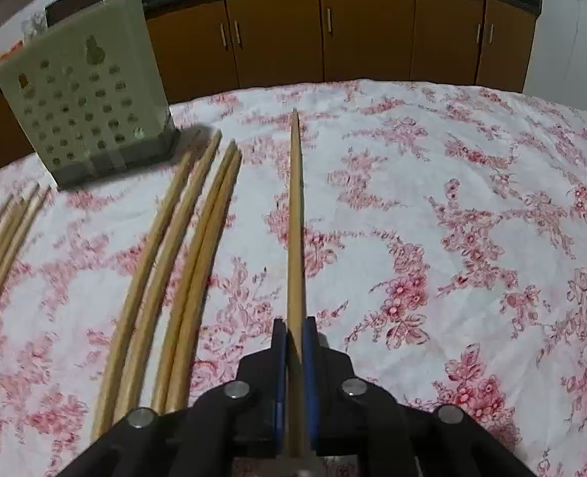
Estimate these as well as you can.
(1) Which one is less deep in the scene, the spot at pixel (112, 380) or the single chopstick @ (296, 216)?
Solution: spot at pixel (112, 380)
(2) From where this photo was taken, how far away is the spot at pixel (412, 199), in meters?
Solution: 0.18
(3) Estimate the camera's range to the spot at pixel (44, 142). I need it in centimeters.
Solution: 19
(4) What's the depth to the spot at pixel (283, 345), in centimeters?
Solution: 10
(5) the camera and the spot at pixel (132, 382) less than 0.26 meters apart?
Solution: yes
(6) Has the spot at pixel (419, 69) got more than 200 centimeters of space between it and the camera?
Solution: no
